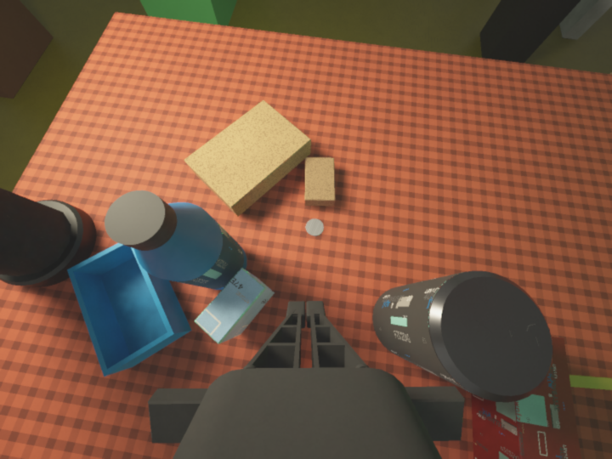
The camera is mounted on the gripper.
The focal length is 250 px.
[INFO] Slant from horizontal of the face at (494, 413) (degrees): 90°
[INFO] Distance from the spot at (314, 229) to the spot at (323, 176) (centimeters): 6.1cm
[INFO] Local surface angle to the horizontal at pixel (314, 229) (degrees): 0°
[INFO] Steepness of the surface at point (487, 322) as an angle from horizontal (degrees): 0°
